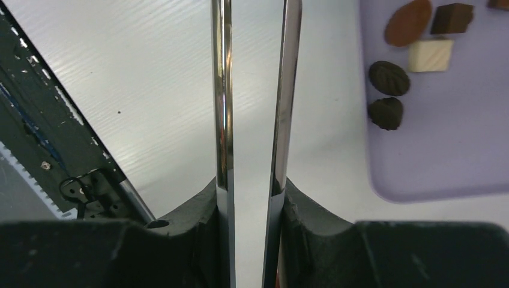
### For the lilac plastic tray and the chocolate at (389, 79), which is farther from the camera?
That's the lilac plastic tray.

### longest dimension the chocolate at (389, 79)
Around 1.4 inches long.

